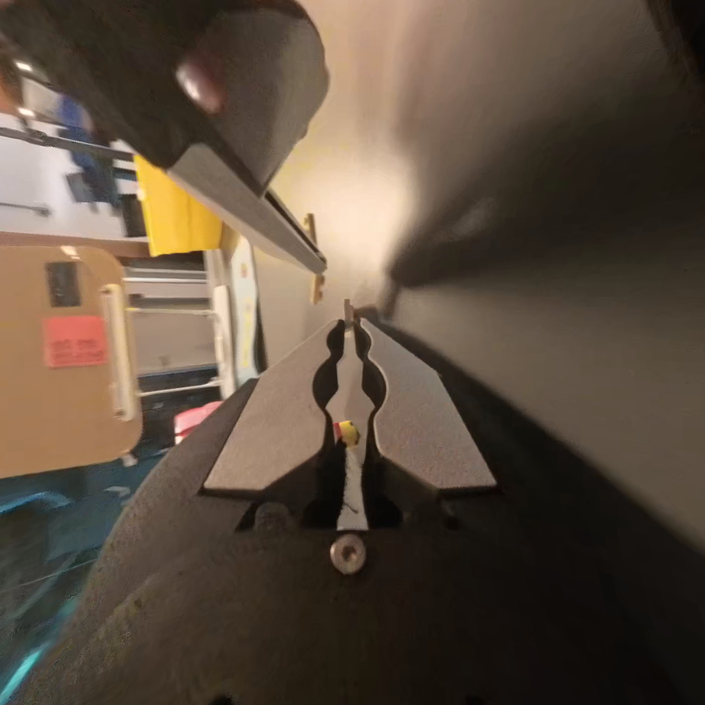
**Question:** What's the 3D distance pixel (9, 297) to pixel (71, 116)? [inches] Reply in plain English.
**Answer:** Pixel (9, 297) and pixel (71, 116) are 77.1 in apart.

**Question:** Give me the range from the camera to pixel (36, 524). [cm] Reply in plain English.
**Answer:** The distance between the lens and pixel (36, 524) is 382.3 cm.

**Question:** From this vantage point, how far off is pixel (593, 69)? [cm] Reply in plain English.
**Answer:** Pixel (593, 69) appears at a camera distance of 6.7 cm.

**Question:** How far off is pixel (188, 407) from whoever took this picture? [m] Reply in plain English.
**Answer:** In camera coordinates, pixel (188, 407) has a depth of 4.102 m.

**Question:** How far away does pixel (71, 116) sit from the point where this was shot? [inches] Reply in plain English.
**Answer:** Pixel (71, 116) lies at roughly 63.3 in from the camera.

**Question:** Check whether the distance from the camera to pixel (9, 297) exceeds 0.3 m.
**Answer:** Yes

